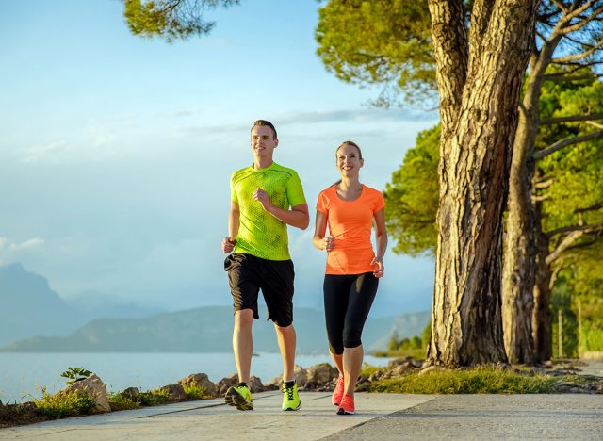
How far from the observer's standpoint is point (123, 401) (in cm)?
748

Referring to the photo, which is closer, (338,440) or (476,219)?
(338,440)

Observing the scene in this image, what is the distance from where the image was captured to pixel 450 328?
10.7 meters

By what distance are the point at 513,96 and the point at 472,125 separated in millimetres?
595

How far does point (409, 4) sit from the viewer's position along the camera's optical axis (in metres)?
16.6

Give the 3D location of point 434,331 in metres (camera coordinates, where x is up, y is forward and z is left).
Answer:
(-1.30, 10.94, -1.57)

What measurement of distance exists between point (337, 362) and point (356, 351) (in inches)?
22.4

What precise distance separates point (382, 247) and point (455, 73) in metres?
5.50

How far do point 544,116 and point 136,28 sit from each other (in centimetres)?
1326

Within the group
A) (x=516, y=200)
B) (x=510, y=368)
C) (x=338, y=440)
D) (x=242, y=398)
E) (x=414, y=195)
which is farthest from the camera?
(x=414, y=195)

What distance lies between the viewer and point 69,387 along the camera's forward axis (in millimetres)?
7078

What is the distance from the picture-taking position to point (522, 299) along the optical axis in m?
17.8

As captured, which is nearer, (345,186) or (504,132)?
(345,186)

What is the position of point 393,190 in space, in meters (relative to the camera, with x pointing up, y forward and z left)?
(0.85, 26.62, -2.63)

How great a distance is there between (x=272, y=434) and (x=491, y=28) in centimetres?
714

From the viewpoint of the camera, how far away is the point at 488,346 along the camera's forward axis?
10773 mm

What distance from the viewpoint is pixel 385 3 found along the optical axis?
16.6m

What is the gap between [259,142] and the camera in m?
6.76

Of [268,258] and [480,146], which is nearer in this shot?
[268,258]

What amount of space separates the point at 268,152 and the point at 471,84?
197 inches

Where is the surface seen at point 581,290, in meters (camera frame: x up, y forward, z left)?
(-3.24, 42.84, -12.94)

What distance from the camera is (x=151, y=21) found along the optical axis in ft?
48.7

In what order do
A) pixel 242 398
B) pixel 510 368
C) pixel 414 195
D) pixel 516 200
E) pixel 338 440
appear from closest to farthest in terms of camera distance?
pixel 338 440, pixel 242 398, pixel 510 368, pixel 516 200, pixel 414 195
